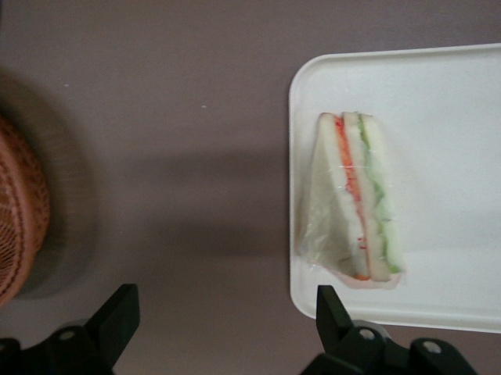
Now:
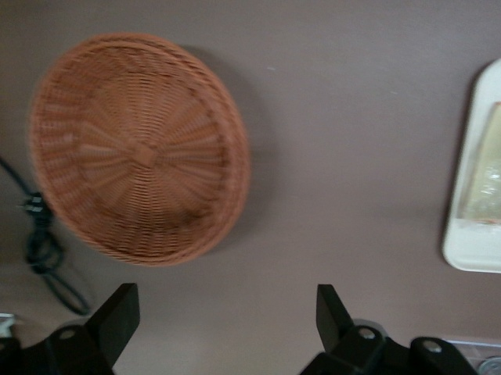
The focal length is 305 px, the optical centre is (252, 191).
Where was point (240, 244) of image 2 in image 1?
[74, 285]
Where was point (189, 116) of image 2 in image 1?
out of view
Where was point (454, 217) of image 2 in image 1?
[294, 254]
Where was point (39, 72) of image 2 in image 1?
out of view
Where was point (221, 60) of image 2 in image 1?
[11, 75]
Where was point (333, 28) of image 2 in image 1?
[122, 32]
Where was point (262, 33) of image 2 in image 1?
[47, 41]
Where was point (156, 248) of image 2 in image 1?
out of view
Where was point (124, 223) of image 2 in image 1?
out of view
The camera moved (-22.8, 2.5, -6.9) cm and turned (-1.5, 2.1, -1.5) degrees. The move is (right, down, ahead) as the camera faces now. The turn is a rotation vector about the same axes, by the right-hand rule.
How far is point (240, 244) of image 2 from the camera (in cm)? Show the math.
In image 1: (74, 285)
Lens distortion: small
Without the rotation = (74, 285) rotated by (1.5, -2.1, 1.5) degrees = (58, 273)
Shift in x = 58 - 240 = -182 px
Pixels from centre = 58 - 252 = -194 px
Depth = (focal length * move right - pixels from centre * move ahead) / shift = (305 * (-22.8) - (-194) * (-6.9)) / (-182) = (-6954 - 1338.6) / (-182) = -8292.6 / (-182) = 45.6 cm
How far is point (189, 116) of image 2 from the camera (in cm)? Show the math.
In image 1: out of view, so can't triangulate
Depth ≈ 39.2 cm
